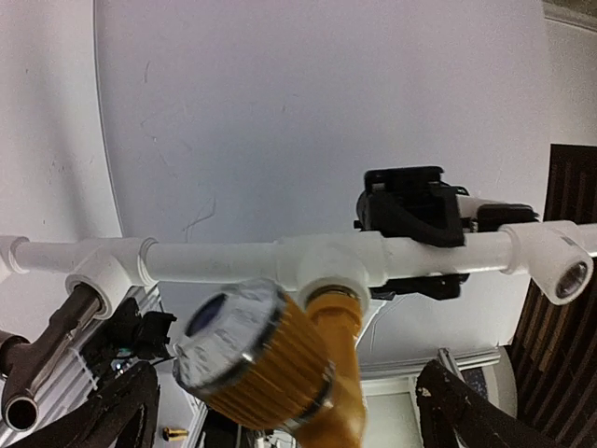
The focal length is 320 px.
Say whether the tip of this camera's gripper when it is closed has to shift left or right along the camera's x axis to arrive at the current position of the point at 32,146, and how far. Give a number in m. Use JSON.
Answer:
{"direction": "left", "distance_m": 0.414}

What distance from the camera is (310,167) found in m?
0.60

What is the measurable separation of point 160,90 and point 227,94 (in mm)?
142

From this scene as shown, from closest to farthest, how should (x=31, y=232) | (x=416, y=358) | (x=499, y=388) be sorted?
1. (x=31, y=232)
2. (x=416, y=358)
3. (x=499, y=388)

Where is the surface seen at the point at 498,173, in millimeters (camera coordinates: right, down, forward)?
(429, -93, 555)

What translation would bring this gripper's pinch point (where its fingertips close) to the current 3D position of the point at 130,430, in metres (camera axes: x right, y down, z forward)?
(-0.050, 0.014, -0.019)

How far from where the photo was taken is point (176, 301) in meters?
0.73

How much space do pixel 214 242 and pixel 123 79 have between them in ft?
1.32

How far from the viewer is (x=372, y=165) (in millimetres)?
583

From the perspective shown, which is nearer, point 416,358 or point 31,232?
point 31,232

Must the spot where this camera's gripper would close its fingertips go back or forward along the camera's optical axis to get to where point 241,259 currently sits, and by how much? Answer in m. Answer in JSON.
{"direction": "forward", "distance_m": 0.095}

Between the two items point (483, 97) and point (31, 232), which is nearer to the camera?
point (31, 232)

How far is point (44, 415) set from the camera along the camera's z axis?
0.32 meters

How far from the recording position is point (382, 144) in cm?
56.8

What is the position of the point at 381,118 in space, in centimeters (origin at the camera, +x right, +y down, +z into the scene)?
(16.8, -18.6, 55.3)

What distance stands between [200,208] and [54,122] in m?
0.34

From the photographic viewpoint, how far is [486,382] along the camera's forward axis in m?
2.05

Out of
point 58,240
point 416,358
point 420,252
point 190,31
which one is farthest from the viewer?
point 416,358

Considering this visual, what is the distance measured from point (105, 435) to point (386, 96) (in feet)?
1.96

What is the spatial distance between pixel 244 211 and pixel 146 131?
0.27m

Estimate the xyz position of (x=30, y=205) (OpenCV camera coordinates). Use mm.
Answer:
(-408, -20, 383)

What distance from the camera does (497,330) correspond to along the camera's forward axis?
675mm

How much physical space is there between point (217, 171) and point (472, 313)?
2.201 feet

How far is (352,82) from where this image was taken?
53.7 cm

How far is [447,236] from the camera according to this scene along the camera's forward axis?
6.98 inches

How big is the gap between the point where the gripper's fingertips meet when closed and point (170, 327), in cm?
49.4
